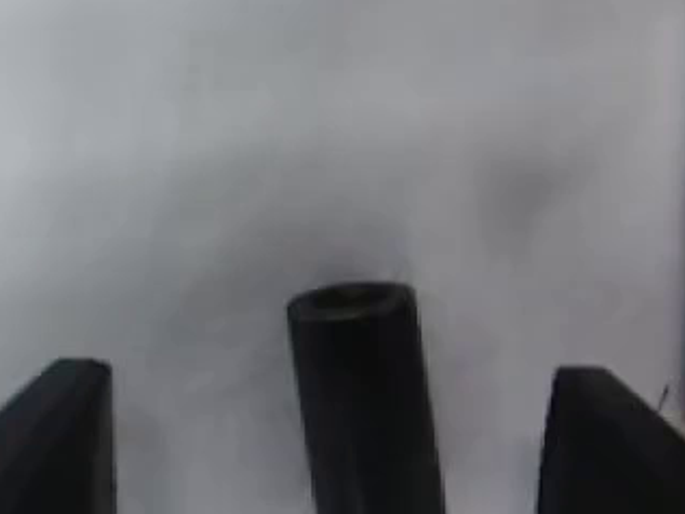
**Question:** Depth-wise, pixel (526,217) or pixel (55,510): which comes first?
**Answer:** pixel (55,510)

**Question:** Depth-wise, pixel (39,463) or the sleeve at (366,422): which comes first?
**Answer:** pixel (39,463)

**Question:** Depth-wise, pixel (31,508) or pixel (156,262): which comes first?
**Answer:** pixel (31,508)

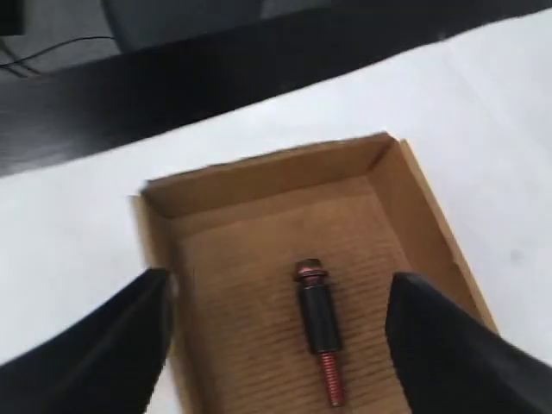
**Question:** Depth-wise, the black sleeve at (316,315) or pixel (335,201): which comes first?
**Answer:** the black sleeve at (316,315)

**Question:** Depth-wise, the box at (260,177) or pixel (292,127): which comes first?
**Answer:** the box at (260,177)

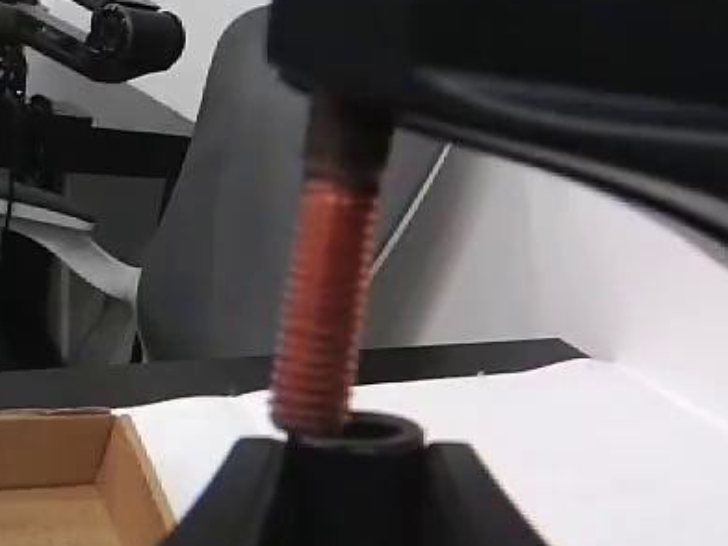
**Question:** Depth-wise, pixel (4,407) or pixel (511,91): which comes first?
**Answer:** pixel (511,91)

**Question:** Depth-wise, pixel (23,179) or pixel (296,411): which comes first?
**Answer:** pixel (296,411)

